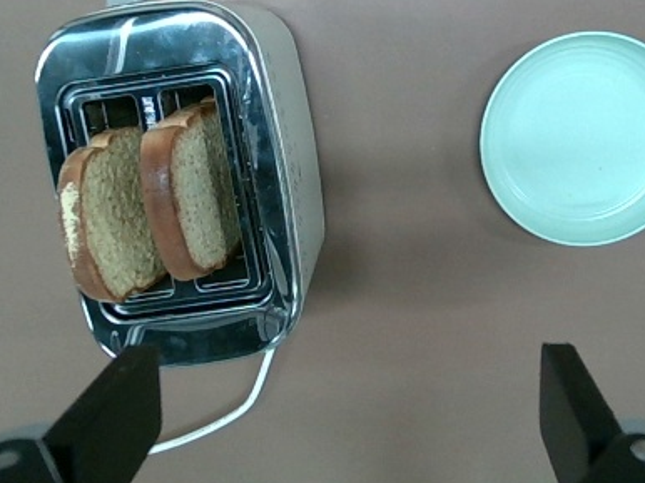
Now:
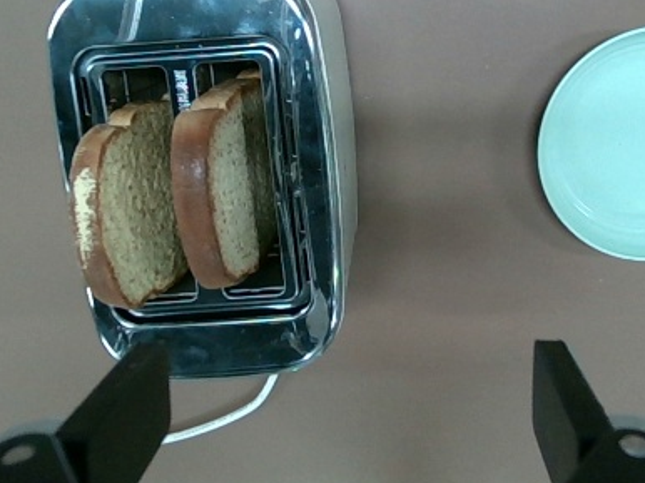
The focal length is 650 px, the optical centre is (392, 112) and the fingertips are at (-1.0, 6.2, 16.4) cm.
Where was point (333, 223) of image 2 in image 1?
[286, 218]
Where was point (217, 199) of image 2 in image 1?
[181, 200]
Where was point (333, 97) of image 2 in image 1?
[282, 112]
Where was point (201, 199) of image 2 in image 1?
[167, 201]
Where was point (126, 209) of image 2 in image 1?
[106, 217]
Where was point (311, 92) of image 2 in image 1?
[258, 107]
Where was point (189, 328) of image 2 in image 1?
[169, 320]
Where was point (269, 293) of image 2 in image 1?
[236, 285]
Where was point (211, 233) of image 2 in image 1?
[177, 229]
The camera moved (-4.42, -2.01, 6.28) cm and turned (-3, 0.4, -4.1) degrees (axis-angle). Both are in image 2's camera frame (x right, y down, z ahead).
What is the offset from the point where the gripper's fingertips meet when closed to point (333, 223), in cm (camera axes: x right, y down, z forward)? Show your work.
Match in image 1: (286, 218)
Lens distortion: small
With the camera's turn undone = (286, 218) rotated by (3, -0.4, 4.1) degrees = (276, 176)
Disparity in x = 276 - 333 = -57 px
Pixels from centre = 276 - 392 = -116 px
Depth = (focal length * move right - pixels from centre * move ahead) / disparity = (650 * (-4.42) - (-116) * 6.28) / (-57) = (-2873 - (-728.48)) / (-57) = -2144.52 / (-57) = 37.6 cm
Right of the camera = (x - centre x) * depth / focal length = (333 - 392) * 37.6 / 650 = -3.4 cm
Down from the camera = (y - centre y) * depth / focal length = (223 - 112) * 37.6 / 650 = 6.4 cm
Offset = (right, down, depth) - fingertips = (-3.4, 6.4, 37.6) - (-1.0, 6.2, 16.4) = (-2.4, 0.2, 21.2) cm
Between the fingers? no
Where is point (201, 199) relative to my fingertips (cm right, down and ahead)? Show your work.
Match in image 1: (167, 201)
Lens distortion: small
With the camera's turn undone = (167, 201) rotated by (3, -0.4, 4.1) degrees = (159, 150)
Disparity in y = 150 - 199 = -49 px
Pixels from centre = 150 - 112 = 38 px
Depth = (focal length * move down - pixels from centre * move ahead) / disparity = (650 * (-2.01) - 38 * 6.28) / (-49) = (-1306.5 - 238.64) / (-49) = -1545.14 / (-49) = 31.5 cm
Right of the camera = (x - centre x) * depth / focal length = (201 - 392) * 31.5 / 650 = -9.3 cm
Down from the camera = (y - centre y) * depth / focal length = (199 - 112) * 31.5 / 650 = 4.2 cm
Offset = (right, down, depth) - fingertips = (-9.3, 4.2, 31.5) - (-1.0, 6.2, 16.4) = (-8.3, -2.0, 15.1) cm
Between the fingers? no
